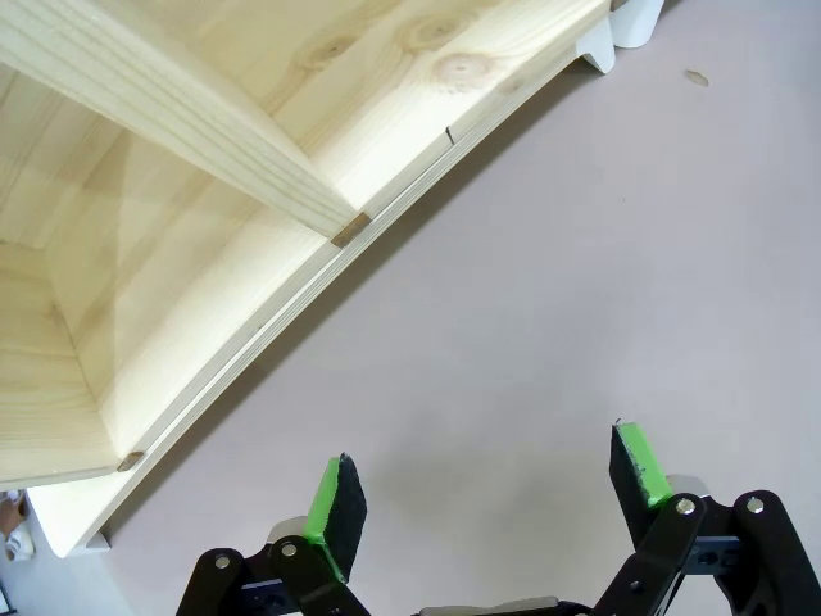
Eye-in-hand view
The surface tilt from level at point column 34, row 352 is 90°.
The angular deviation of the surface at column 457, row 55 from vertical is 89°.
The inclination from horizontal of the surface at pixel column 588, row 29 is 88°.
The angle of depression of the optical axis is 72°.
